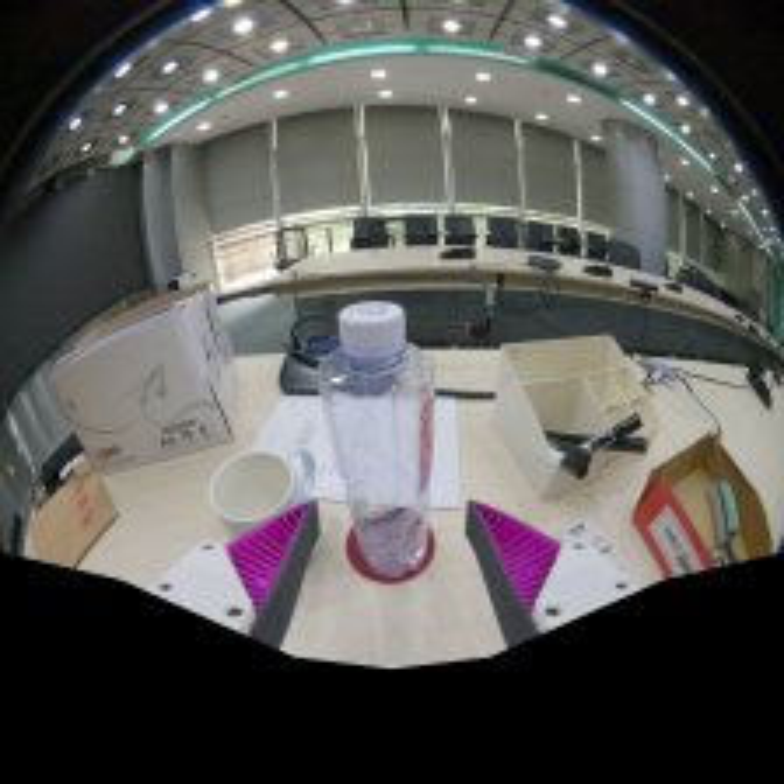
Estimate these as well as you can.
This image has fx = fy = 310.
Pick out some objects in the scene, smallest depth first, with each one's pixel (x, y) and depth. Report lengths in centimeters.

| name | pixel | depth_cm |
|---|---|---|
| clear plastic bottle | [376, 390] | 13.9 |
| white mug | [250, 488] | 27.0 |
| red round coaster | [355, 554] | 27.2 |
| white desk organizer | [582, 383] | 35.0 |
| white paper sheet | [299, 421] | 45.9 |
| black office chair | [621, 253] | 226.4 |
| black office chair | [502, 232] | 392.3 |
| black office chair | [421, 229] | 400.9 |
| black office chair | [540, 236] | 416.3 |
| black office chair | [456, 229] | 418.2 |
| black office chair | [379, 239] | 423.4 |
| black office chair | [596, 243] | 442.5 |
| black office chair | [568, 236] | 444.1 |

